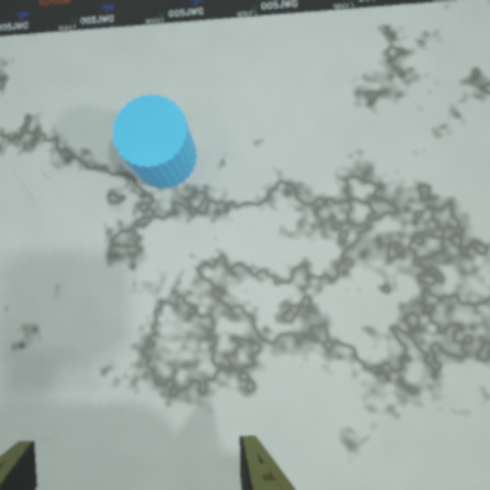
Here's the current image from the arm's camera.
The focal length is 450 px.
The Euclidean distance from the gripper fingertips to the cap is 0.105 m.
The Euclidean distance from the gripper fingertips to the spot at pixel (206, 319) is 0.068 m.
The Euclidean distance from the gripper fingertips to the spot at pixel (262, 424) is 0.066 m.
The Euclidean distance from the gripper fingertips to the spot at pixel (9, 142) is 0.149 m.
